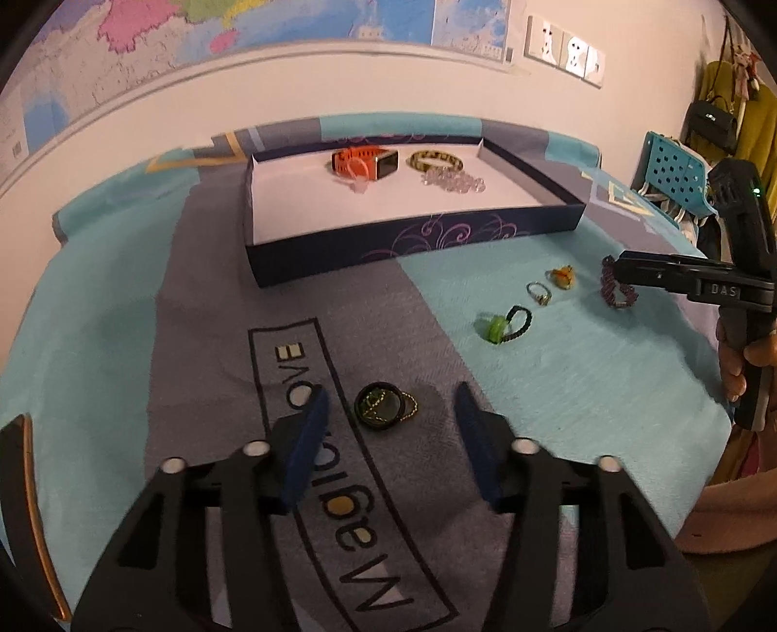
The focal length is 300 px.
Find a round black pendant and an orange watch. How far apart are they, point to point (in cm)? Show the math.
Round black pendant: pixel (380, 404), depth ≈ 12.7 cm
Orange watch: pixel (363, 163), depth ≈ 25.6 cm
Difference in the image plane ≈ 18.3 cm
Depth difference = 25.6 - 12.7 = 12.9 cm
Distance = √(difference in the image plane² + depth difference²) = √(18.3² + 12.9²) = 22.4 cm
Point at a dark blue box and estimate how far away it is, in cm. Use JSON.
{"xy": [534, 220], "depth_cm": 22.1}
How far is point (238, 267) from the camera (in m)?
0.183
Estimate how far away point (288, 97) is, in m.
0.291
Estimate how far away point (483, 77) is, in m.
0.345
